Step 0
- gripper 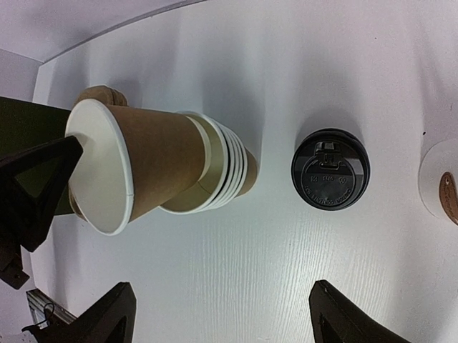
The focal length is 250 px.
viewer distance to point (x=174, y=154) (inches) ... 6.1
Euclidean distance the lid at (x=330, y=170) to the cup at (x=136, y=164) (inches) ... 7.9
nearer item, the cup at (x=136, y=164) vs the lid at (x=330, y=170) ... cup
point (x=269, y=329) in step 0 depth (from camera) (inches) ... 12.4
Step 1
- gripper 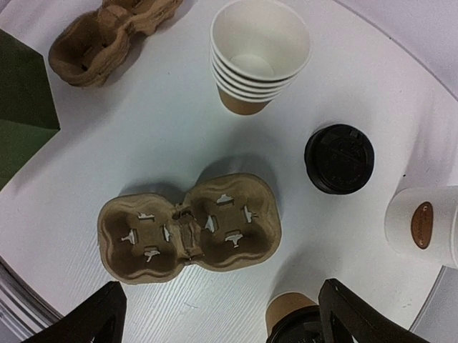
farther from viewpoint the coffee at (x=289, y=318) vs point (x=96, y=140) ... point (x=96, y=140)
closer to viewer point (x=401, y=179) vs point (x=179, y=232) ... point (x=179, y=232)
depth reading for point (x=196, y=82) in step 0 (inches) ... 14.3
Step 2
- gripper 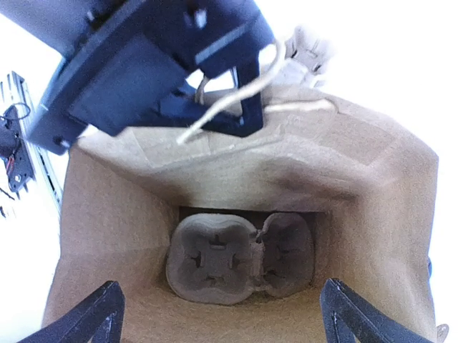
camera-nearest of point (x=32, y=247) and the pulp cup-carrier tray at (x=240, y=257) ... pulp cup-carrier tray at (x=240, y=257)
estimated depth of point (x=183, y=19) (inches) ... 1.5
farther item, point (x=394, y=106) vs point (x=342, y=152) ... point (x=394, y=106)
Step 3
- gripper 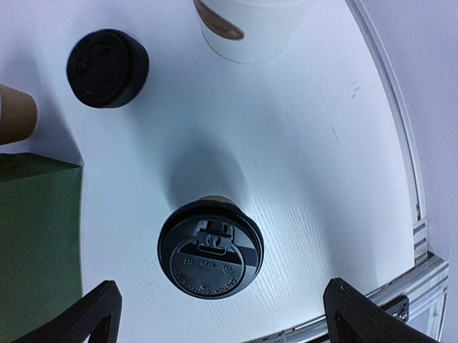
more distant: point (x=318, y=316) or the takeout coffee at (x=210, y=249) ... point (x=318, y=316)
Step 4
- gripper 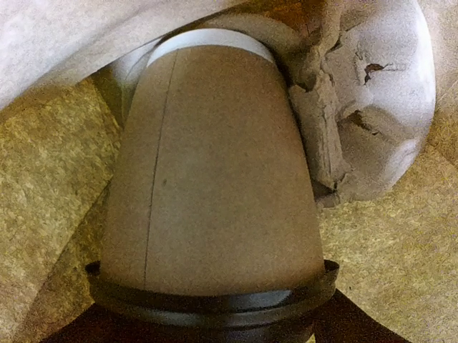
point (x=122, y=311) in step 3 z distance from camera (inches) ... 12.0
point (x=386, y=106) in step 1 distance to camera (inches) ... 12.9
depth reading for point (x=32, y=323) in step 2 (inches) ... 12.8
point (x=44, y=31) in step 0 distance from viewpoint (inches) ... 16.6
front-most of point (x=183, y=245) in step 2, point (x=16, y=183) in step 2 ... point (x=183, y=245) in step 2
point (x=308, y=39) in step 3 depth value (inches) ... 10.0
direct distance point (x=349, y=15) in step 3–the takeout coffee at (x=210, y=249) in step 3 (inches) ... 12.7
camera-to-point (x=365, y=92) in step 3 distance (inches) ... 10.3
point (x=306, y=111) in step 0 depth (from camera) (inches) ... 11.9
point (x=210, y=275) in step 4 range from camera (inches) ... 2.4
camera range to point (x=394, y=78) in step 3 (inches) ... 10.5
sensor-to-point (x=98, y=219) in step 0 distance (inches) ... 5.9
